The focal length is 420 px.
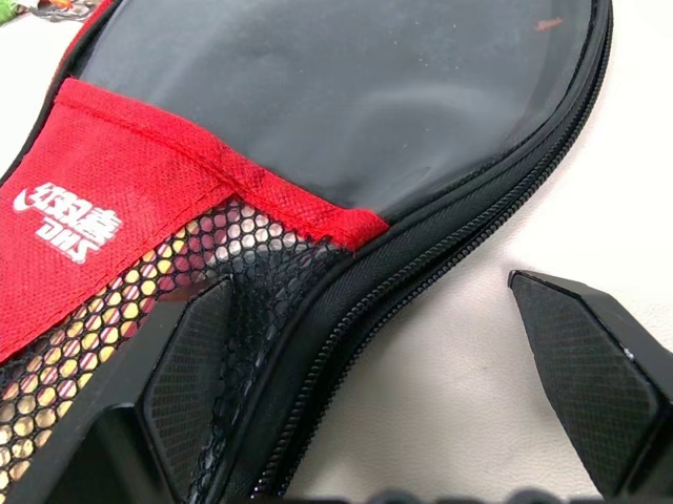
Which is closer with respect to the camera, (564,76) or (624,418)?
(624,418)

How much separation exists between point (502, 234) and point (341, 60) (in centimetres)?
6.9

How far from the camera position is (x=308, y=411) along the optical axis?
8.9cm

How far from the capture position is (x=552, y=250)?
107mm

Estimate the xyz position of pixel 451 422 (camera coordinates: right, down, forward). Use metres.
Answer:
(0.028, 0.040, 0.096)

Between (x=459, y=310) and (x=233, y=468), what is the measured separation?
0.208ft

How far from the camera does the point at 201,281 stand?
3.65 inches

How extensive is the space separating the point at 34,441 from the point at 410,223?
0.097 meters

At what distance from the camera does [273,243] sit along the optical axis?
10.1cm

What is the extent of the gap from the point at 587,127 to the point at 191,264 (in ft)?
0.380

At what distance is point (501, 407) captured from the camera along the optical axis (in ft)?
0.313

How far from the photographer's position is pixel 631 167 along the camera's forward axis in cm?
11.2

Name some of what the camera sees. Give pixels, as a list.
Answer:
- mesh pocket (111, 317)

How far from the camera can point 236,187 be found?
0.105 m

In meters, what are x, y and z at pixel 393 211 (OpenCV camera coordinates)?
(0.015, -0.010, 0.097)

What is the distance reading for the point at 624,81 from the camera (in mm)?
121

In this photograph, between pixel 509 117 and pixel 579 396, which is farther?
pixel 509 117

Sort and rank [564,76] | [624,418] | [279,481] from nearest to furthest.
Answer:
[624,418] < [279,481] < [564,76]
